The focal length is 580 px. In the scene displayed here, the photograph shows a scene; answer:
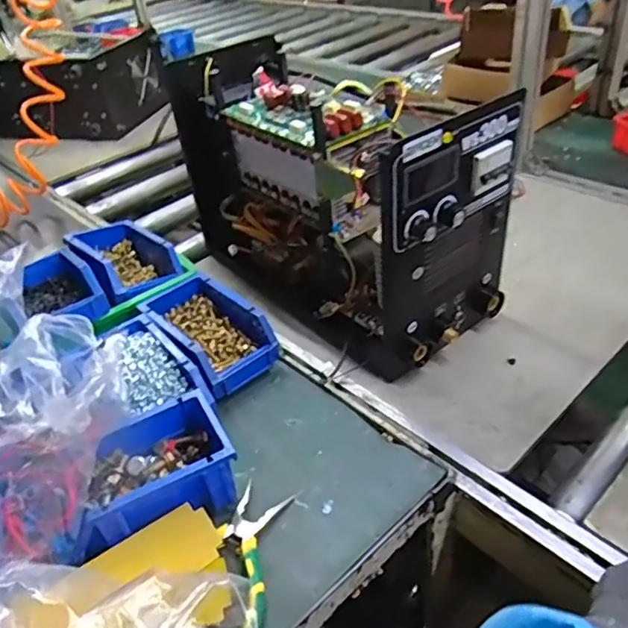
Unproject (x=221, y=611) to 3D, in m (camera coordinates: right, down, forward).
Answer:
(-0.077, 0.245, 0.480)

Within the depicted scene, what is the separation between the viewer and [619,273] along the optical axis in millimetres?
937

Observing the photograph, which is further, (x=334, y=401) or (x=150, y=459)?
(x=334, y=401)

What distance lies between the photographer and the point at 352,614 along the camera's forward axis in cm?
82.4

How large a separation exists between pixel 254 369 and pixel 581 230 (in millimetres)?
621

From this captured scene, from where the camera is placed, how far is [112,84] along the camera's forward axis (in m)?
1.384

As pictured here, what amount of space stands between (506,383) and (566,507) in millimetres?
156

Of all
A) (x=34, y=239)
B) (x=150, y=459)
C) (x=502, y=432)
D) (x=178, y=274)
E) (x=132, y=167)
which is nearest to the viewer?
(x=150, y=459)

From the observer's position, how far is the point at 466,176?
617 millimetres

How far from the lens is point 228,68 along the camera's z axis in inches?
33.21

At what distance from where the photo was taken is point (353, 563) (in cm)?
51.9

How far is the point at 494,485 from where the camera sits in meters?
0.584

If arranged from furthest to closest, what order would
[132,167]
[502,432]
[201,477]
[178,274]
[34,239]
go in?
[132,167], [34,239], [178,274], [502,432], [201,477]

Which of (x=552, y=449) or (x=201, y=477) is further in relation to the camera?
(x=552, y=449)

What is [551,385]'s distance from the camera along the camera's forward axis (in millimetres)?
676

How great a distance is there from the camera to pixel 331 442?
0.624 meters

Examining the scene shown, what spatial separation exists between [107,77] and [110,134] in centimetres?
13.8

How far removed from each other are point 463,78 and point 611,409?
98.6cm

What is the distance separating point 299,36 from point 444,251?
1827 mm

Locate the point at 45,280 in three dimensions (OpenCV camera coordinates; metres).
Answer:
(-0.354, -0.044, 0.766)

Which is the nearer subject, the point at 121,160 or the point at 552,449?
the point at 552,449

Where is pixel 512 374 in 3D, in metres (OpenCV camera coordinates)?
(0.236, 0.072, 0.690)

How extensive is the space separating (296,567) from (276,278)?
0.483 meters
